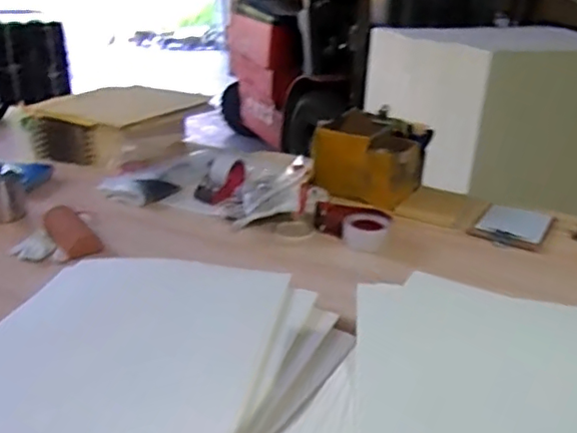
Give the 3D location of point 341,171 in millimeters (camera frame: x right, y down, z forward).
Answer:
(117, -99, 1317)

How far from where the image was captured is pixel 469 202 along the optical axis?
1.382 metres

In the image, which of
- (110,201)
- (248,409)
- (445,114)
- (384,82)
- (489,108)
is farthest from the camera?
(384,82)

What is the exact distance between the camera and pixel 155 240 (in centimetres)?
115.1

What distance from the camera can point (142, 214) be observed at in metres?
1.231

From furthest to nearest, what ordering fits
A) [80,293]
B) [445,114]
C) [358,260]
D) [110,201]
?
[445,114] > [110,201] > [358,260] > [80,293]

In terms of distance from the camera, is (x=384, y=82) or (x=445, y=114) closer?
(x=445, y=114)

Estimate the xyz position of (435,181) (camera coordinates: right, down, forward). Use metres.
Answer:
(0.565, -0.133, 2.282)

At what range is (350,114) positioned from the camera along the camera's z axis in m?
1.463

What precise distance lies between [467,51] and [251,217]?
51.31 inches

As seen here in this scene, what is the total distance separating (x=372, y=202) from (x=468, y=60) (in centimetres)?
104.8

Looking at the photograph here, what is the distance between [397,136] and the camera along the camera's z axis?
136.1 centimetres

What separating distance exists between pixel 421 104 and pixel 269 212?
54.31 inches

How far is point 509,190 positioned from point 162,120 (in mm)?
1172

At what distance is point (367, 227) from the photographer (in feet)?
3.794

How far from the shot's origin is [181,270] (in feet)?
2.947

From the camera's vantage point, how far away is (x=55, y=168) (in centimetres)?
147.2

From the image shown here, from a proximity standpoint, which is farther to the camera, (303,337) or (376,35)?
(376,35)

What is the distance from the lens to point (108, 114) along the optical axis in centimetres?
181.2

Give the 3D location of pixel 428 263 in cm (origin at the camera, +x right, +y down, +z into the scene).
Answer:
(25.9, 8.6, 109.7)

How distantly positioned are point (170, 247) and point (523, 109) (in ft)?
4.410

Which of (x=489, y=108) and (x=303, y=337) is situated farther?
(x=489, y=108)

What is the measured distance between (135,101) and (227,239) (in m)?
0.879
